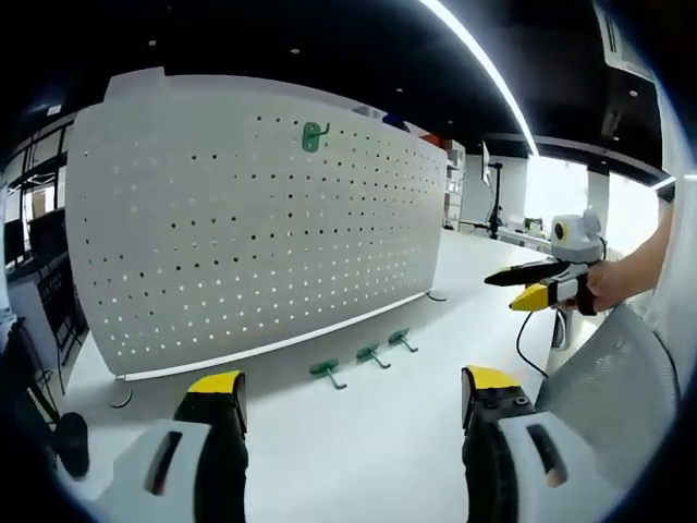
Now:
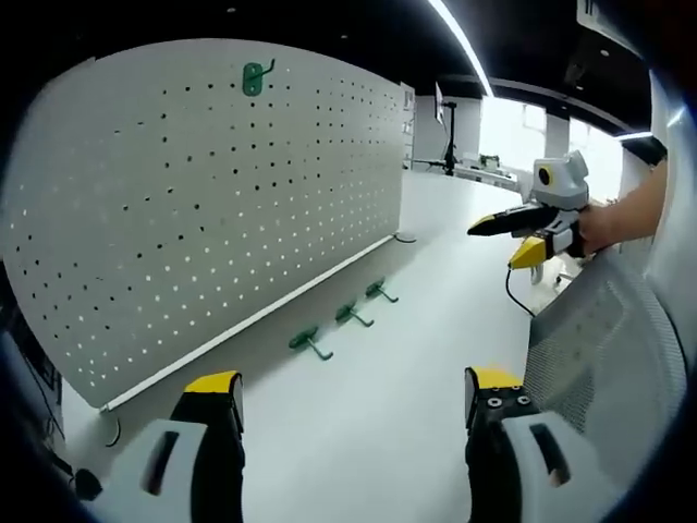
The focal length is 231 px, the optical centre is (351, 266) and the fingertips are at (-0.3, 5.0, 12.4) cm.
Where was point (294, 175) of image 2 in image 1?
[339, 226]
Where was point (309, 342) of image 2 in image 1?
[328, 372]
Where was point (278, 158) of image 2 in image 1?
[327, 209]
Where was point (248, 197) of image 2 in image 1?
[298, 239]
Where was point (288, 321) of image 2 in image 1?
[312, 352]
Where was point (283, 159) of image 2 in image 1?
[331, 210]
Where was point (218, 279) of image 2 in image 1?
[260, 301]
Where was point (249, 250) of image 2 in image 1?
[292, 283]
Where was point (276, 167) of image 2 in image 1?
[324, 216]
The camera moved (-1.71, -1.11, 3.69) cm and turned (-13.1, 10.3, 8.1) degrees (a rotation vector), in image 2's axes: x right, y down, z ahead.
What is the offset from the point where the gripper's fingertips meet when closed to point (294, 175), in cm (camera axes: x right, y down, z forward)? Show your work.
Match in image 1: (339, 226)
Lens distortion: too large to triangulate
Estimated depth ≈ 28.5 cm
Right of the camera ≈ -7.6 cm
Down from the camera ≈ -12.0 cm
From the fingertips = (right, down, depth) - fingertips = (-7.6, -12.0, 28.5) - (-0.3, 5.0, 12.4) = (-7.3, -17.0, 16.1) cm
Would the fingertips close on that exact spot? no
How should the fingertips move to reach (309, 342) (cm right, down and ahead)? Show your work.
Match in image 1: (328, 372)
Lens distortion: too large to triangulate
Estimated depth ≈ 27.6 cm
Right of the camera ≈ -5.3 cm
Down from the camera ≈ 9.6 cm
From the fingertips = (right, down, depth) - fingertips = (-5.3, 9.6, 27.6) - (-0.3, 5.0, 12.4) = (-5.0, 4.6, 15.2) cm
Would the fingertips close on that exact spot? no
